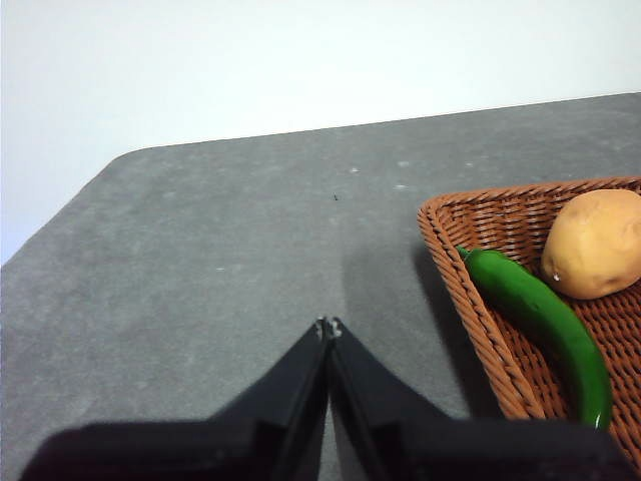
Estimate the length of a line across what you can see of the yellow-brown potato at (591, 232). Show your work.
True span ≈ 7.3 cm
Edge pixels: (591, 191), (591, 298)
Apparent span = 298 - 191 = 107 px
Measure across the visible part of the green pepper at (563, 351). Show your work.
True span ≈ 12.2 cm
Edge pixels: (488, 251), (610, 412)
Apparent span = √((610 - 488)² + (412 - 251)²) = 202 px
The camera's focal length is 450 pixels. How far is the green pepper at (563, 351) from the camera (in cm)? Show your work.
Distance = focal length × true span / apparent span = 450 × 12.2 / 202 = 27.2 cm
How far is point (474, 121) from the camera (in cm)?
71.3
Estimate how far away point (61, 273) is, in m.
0.435
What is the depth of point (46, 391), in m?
0.303
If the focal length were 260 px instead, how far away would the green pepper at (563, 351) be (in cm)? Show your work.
Distance = focal length × true span / apparent span = 260 × 12.2 / 202 = 15.7 cm
